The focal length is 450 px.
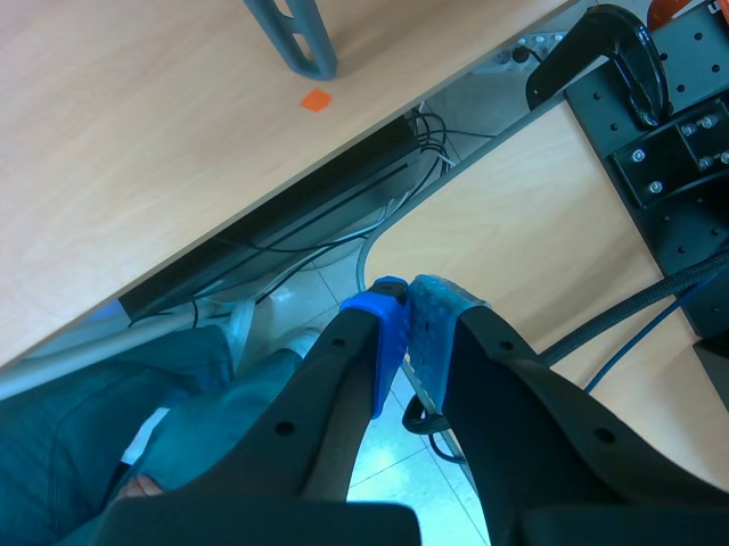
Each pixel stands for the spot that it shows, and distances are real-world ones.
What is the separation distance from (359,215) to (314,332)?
15.74 inches

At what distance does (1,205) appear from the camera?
1.513ft

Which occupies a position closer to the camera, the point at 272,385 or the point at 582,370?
the point at 582,370

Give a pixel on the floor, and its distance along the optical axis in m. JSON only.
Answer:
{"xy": [338, 276], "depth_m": 1.185}

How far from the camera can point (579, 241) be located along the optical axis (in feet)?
1.286

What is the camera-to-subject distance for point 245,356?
122.1 centimetres

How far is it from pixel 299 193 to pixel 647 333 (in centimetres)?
41.1

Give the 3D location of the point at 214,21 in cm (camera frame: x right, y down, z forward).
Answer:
(-14.5, -24.7, 41.8)

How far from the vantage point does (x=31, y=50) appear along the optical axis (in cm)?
43.9

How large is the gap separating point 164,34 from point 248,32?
0.083m

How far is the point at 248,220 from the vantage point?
1.876 feet

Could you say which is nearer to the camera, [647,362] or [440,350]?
[440,350]

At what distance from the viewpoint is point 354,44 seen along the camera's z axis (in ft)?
1.339

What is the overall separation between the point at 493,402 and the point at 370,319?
0.032 metres

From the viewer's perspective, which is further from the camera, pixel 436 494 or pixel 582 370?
pixel 436 494

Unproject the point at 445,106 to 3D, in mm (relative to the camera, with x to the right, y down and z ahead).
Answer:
(188, -429, 1083)

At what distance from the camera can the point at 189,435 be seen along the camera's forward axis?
0.730 metres

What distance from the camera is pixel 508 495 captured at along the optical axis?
0.084m
